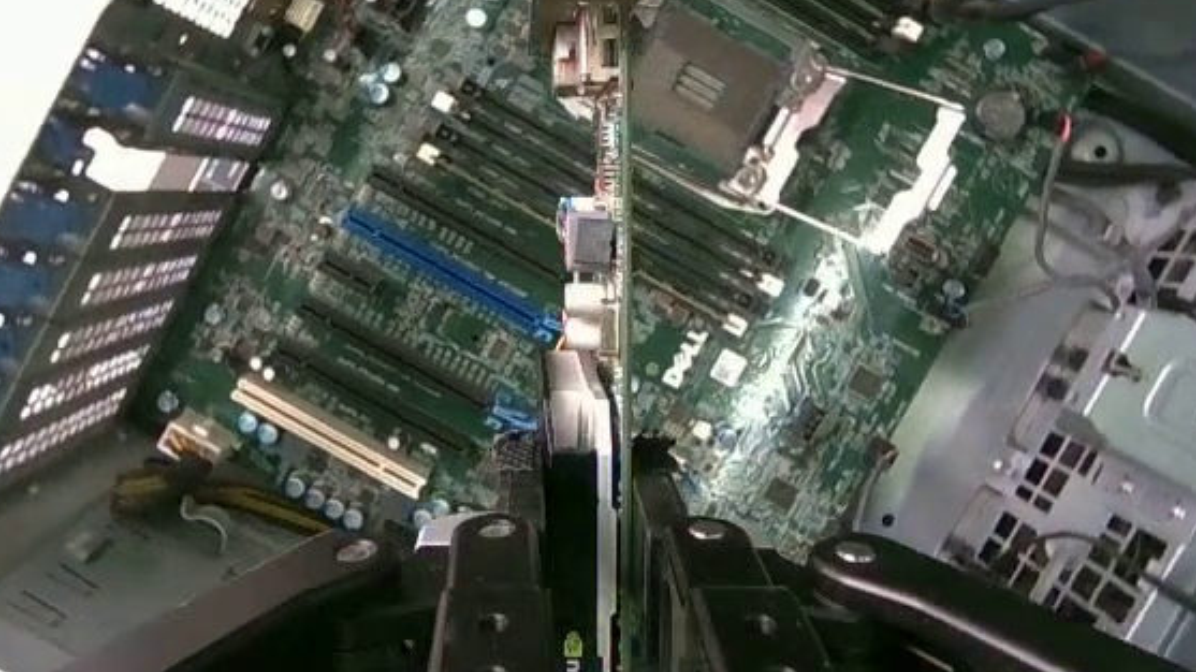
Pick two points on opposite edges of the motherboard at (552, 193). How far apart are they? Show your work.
Real span ≈ 30.1 cm
Opposite edges: (265, 48), (920, 380)
Span in pixels = √((920 - 265)² + (380 - 48)²) = 734 px
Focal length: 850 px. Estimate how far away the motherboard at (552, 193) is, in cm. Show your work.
Depth = focal length · real span / span in pixels = 850 · 30.1 / 734 = 34.9 cm
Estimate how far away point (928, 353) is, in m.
0.353
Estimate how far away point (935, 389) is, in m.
0.366
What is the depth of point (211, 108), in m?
0.272
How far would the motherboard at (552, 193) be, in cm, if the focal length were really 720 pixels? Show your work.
Depth = focal length · real span / span in pixels = 720 · 30.1 / 734 = 29.5 cm
